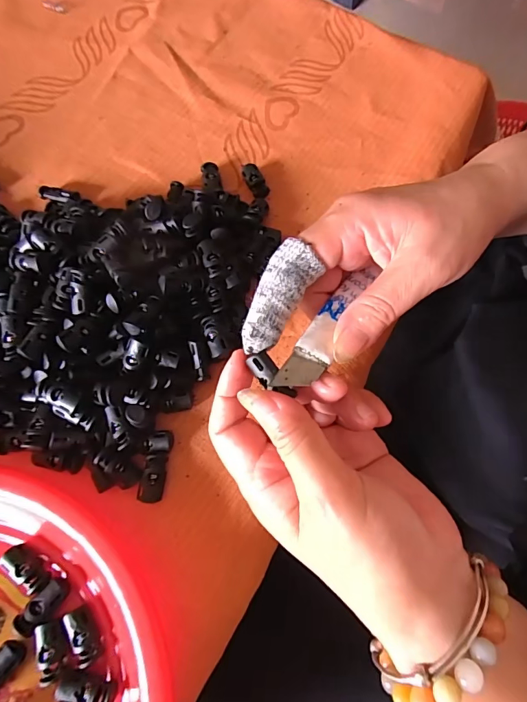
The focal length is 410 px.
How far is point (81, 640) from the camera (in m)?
0.212
